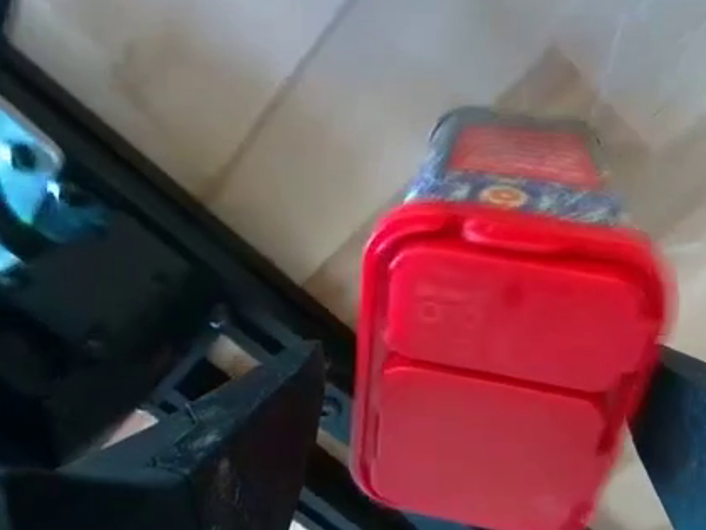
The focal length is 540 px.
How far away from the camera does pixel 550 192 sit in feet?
0.295

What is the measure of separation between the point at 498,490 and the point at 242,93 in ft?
0.425

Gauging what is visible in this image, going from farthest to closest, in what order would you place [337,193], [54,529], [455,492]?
[337,193] → [455,492] → [54,529]

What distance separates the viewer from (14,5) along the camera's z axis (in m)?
0.172

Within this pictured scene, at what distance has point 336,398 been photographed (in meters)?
0.181

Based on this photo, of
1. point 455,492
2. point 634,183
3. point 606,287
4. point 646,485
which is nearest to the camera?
point 606,287

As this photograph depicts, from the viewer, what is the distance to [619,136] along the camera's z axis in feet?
0.463

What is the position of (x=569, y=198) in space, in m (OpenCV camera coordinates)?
(0.036, -0.011, 0.087)

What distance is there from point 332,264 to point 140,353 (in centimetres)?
6.8

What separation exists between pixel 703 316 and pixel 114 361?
167 millimetres

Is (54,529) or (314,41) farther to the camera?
(314,41)

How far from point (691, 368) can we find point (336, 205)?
0.116 metres

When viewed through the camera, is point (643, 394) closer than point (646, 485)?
Yes

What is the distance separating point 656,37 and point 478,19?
0.045m

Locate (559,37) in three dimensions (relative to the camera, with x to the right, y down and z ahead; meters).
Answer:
(0.053, -0.058, 0.135)

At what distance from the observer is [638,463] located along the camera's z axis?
0.629ft

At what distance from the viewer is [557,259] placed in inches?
2.94

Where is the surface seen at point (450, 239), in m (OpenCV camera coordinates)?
(0.014, -0.004, 0.078)

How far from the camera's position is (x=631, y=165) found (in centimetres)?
14.4

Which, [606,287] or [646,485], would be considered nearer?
[606,287]

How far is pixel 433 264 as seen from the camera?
0.258ft

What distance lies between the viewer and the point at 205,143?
177 millimetres
